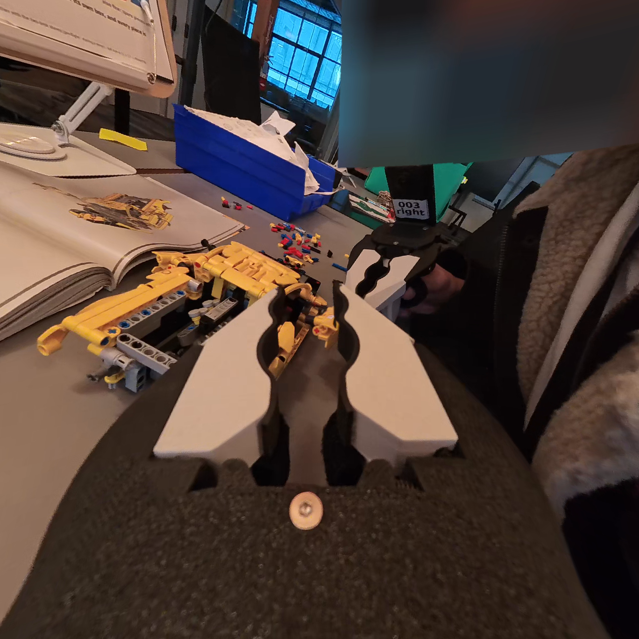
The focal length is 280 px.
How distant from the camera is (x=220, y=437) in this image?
0.066 m

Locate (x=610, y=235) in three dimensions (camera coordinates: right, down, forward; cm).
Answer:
(17.4, -5.1, 17.2)

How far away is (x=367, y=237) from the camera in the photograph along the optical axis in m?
0.342

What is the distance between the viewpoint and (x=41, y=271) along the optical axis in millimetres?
186

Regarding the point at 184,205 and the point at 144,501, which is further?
the point at 184,205

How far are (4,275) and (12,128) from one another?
0.398m

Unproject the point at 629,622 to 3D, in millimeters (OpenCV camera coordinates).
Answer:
(162, 158, 155)

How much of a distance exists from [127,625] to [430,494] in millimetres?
52

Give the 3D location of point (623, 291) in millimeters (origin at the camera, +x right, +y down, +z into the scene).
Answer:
(195, -18, 186)

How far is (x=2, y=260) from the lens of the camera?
0.598 ft

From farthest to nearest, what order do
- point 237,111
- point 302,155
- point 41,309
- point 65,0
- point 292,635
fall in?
point 237,111
point 302,155
point 65,0
point 41,309
point 292,635

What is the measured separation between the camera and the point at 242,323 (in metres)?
0.104

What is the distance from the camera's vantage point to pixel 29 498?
125 mm

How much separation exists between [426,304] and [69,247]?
364 millimetres

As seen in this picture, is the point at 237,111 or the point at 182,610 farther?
the point at 237,111

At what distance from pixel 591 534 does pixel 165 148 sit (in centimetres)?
84.0

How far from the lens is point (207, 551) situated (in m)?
0.045

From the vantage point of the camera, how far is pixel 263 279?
0.216m

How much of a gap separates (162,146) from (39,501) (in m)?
0.726

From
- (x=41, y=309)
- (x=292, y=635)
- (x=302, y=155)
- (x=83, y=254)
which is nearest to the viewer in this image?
(x=292, y=635)

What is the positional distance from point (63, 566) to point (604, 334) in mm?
230

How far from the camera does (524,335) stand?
0.247 m

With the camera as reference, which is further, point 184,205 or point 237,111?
point 237,111
